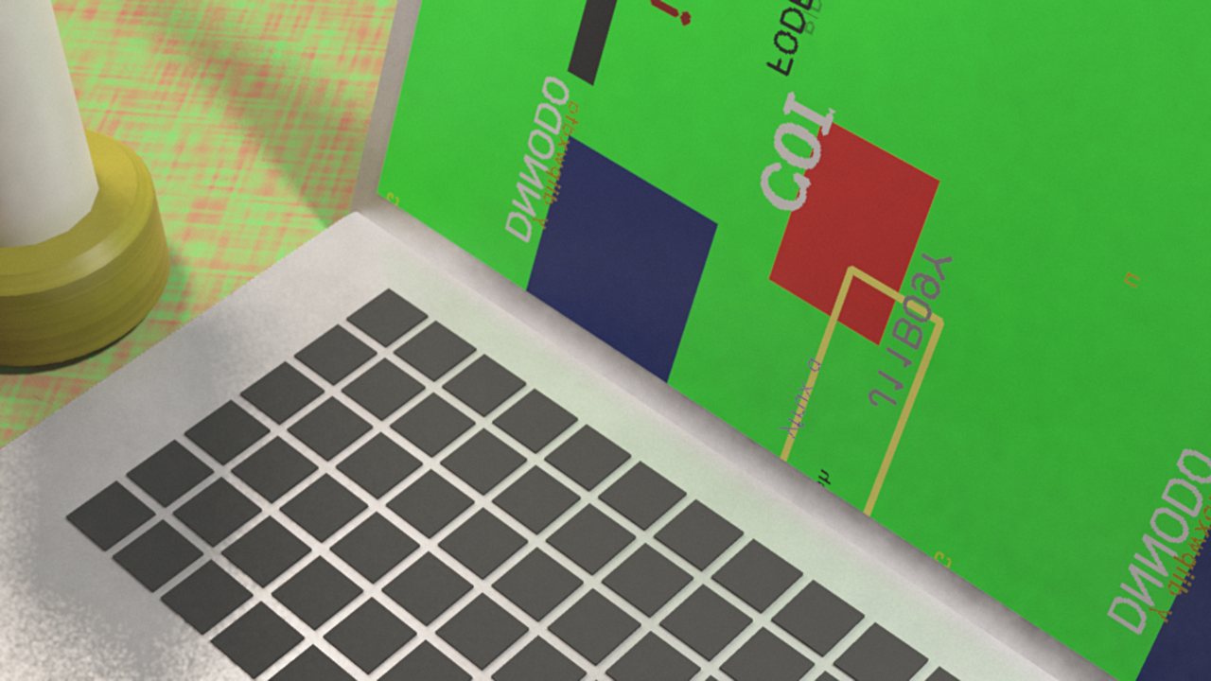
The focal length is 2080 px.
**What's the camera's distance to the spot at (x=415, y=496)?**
Approx. 52.8 centimeters

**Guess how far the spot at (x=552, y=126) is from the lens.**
Approx. 55.0 centimeters

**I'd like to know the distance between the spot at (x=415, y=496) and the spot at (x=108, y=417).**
Approx. 8.8 centimeters

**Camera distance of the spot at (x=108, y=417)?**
Approx. 55.0 centimeters

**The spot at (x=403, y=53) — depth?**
Approx. 57.9 centimeters

